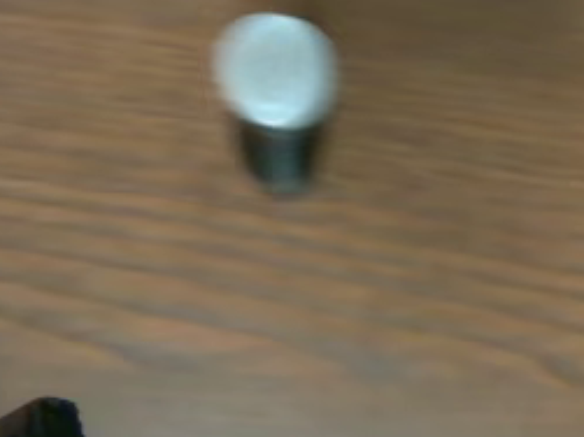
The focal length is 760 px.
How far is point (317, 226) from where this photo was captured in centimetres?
32.7

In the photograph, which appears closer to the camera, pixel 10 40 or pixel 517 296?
pixel 517 296

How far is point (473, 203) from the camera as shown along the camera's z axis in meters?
0.325

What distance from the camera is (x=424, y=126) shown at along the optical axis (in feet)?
1.084

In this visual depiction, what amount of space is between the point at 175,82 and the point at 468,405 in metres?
0.186

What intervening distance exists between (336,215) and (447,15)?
4.15 inches

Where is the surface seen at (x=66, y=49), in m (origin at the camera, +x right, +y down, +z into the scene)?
(-0.095, -0.073, 0.341)

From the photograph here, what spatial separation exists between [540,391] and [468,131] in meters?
0.117

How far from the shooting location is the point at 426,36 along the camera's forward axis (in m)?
0.335

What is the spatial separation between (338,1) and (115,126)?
0.365 ft

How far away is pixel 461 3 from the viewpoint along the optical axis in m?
0.336

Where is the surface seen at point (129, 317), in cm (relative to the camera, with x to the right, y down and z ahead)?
(-6.4, 4.0, 32.7)

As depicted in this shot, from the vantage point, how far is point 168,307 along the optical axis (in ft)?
1.070

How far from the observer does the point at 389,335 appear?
12.62 inches

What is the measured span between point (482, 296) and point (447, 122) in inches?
3.09

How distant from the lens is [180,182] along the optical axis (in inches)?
13.07

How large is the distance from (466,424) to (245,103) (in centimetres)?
17.4

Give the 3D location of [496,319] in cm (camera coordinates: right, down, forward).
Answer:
(8.8, 4.4, 31.9)

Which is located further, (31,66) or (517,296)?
(31,66)

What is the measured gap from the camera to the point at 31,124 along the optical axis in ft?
1.109
